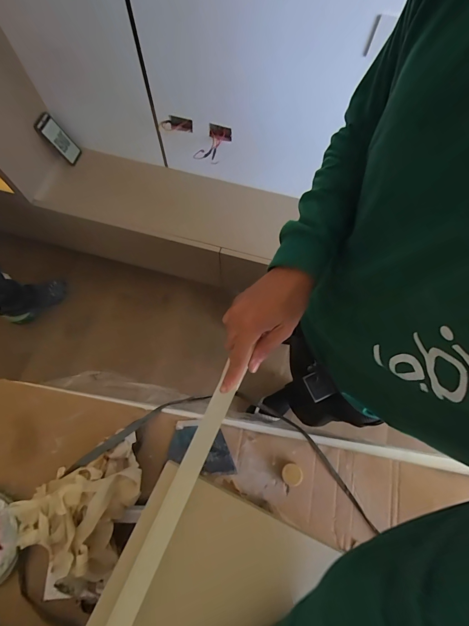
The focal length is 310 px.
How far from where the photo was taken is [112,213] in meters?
1.07

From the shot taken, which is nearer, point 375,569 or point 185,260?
point 375,569

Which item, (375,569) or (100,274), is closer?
(375,569)

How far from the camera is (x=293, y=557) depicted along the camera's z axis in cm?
40.8

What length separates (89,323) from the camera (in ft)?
4.63

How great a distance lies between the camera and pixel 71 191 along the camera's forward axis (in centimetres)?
108.4

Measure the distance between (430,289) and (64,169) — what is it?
1243mm

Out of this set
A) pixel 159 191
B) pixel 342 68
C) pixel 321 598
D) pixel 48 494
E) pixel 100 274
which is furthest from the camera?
pixel 100 274

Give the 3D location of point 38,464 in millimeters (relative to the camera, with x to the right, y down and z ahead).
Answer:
(-367, 284, 587)

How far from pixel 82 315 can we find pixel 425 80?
1433 millimetres

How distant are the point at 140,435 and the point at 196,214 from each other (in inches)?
32.44

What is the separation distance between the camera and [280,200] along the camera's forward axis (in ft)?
3.89

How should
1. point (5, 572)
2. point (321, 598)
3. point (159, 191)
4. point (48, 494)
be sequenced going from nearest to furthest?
point (321, 598) < point (48, 494) < point (5, 572) < point (159, 191)

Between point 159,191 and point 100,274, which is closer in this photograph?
point 159,191

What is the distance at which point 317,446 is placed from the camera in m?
0.62

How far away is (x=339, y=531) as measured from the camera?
1.880 ft

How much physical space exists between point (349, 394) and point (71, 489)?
44.1cm

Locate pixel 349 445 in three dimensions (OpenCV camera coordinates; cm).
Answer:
(22.8, 26.4, 62.2)

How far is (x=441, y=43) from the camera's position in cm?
21.2

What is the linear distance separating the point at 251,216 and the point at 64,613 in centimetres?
115.5

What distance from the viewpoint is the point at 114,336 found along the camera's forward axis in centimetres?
144.9

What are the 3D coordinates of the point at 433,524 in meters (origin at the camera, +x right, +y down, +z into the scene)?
(0.184, 0.195, 0.289)

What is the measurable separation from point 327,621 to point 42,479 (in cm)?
53.1
